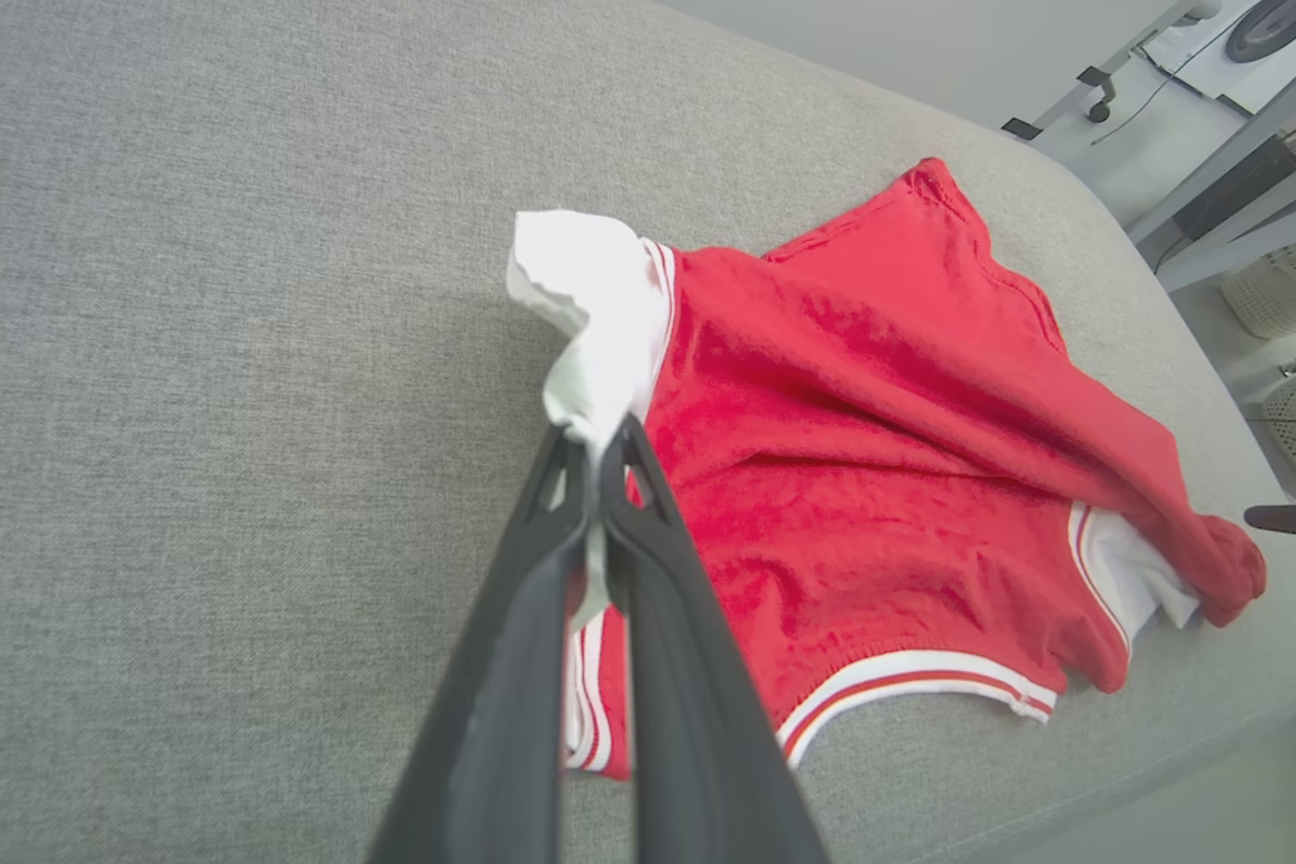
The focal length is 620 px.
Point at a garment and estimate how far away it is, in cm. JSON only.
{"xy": [949, 531], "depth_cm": 25.4}
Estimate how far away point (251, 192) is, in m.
0.209
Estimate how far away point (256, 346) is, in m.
0.189
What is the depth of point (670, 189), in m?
0.292
